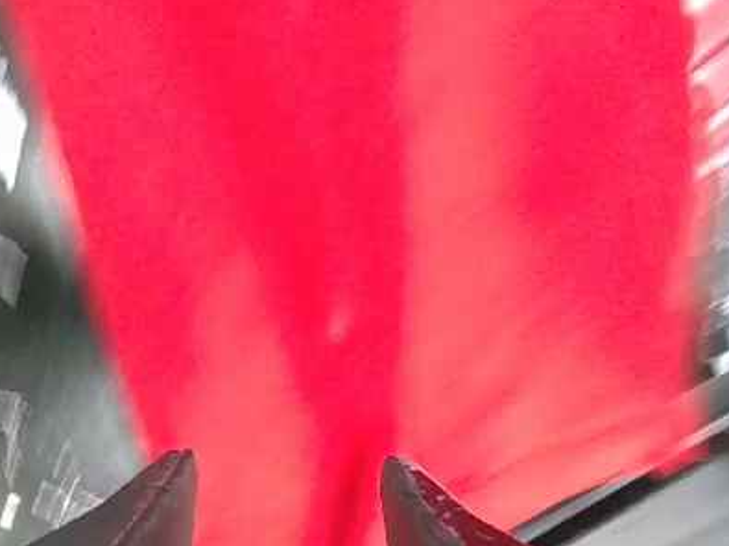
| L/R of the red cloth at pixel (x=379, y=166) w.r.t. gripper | right |
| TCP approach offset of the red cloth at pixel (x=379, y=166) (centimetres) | 11 |
